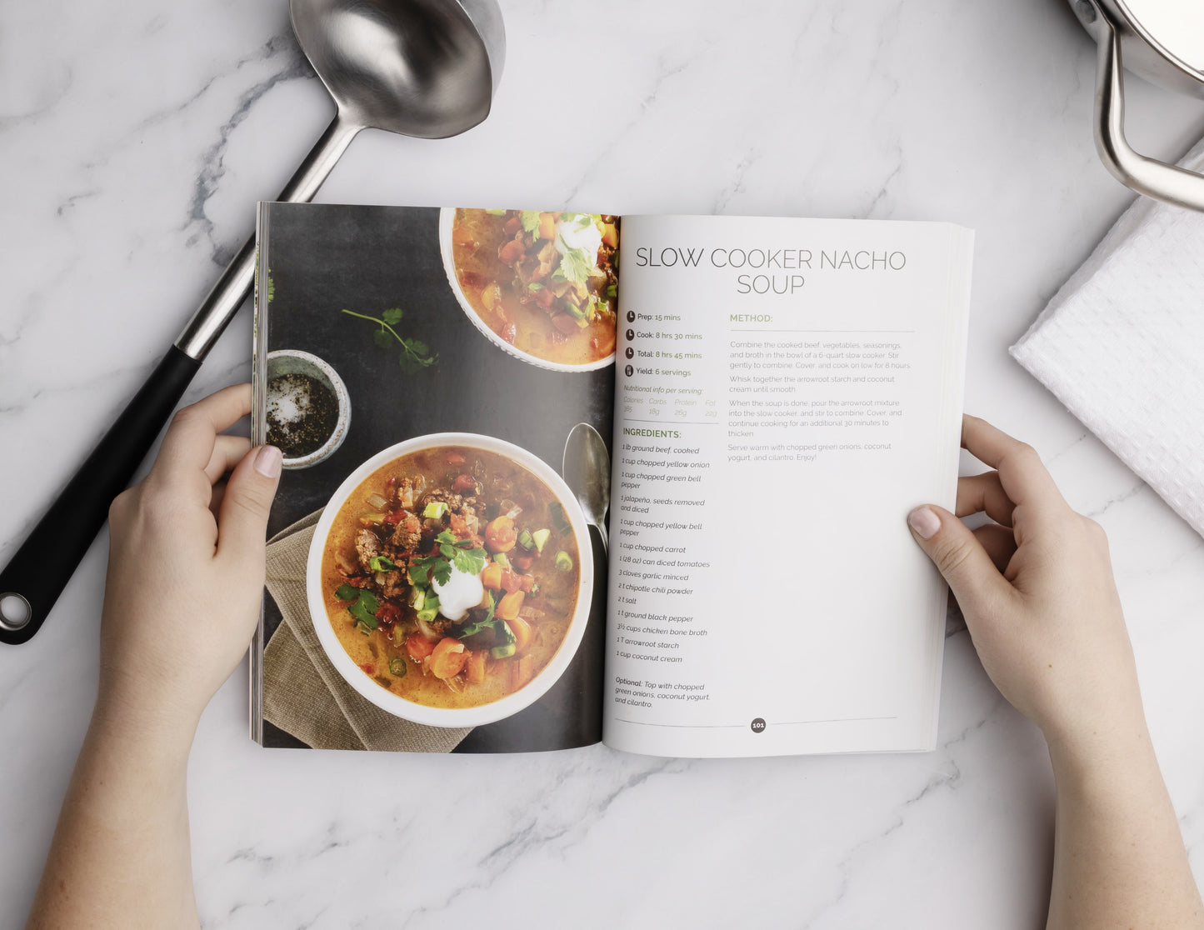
Operator: What distance separates the open cookbook at (603, 478) from the camera? Spell it out.
Robot: forty-two centimetres
Operator: What distance separates the surface at (291, 140) from the camera? Spell it out.
Robot: forty-three centimetres
Operator: What distance separates the cookbook left page at (433, 473) from the camera? Spell it out.
Robot: forty-two centimetres
Operator: What distance separates the cookbook right page at (781, 481) from the camera? Spell it out.
Robot: forty-two centimetres
Operator: What distance separates the surface at (803, 785) from the camera? Spell it out.
Robot: forty-five centimetres
Operator: What distance separates the surface at (442, 287) from the camera? Spell it out.
Robot: forty-one centimetres
Operator: Between the open cookbook at (603, 478) and the cookbook right page at (781, 481), how far is it? Spell it out.
Robot: eight centimetres
